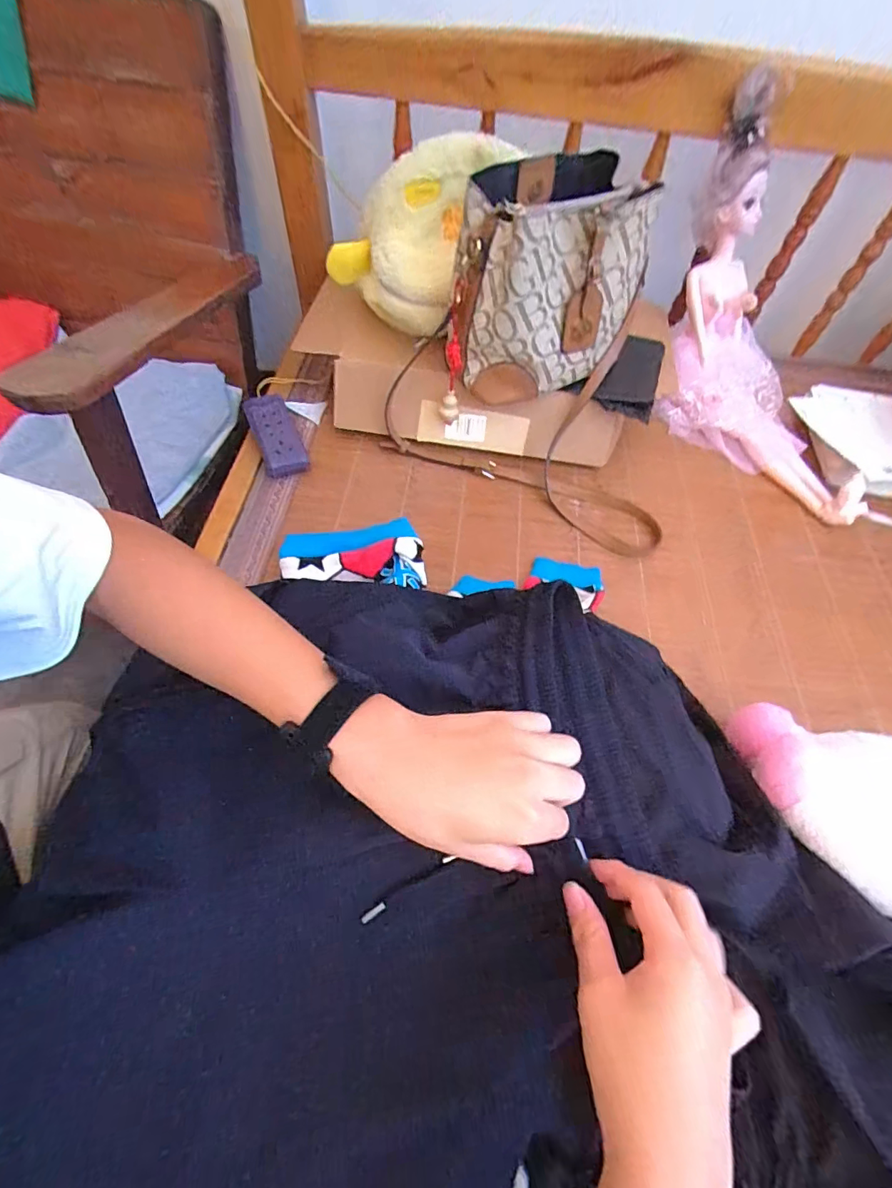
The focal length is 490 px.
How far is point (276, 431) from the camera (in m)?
0.620
